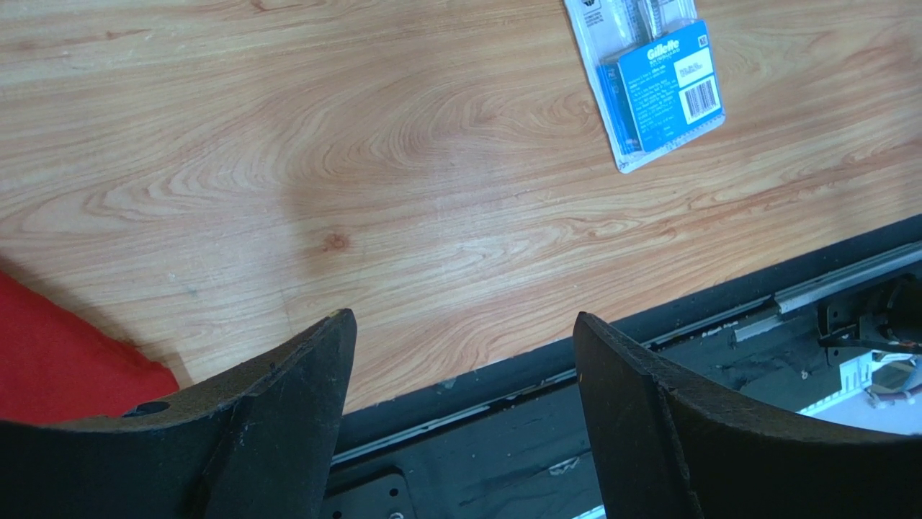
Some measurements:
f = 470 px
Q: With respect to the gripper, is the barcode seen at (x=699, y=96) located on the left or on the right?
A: Right.
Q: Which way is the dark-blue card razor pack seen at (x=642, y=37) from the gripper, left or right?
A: Right.
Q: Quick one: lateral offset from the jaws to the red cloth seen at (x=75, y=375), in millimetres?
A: 205 mm left.
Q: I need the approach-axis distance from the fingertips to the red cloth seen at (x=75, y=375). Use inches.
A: 1.1 in.
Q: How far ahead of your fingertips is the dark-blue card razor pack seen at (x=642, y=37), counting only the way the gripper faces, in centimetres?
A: 26.0 cm.
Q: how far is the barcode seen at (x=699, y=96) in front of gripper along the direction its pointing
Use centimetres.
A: 23.3 cm.
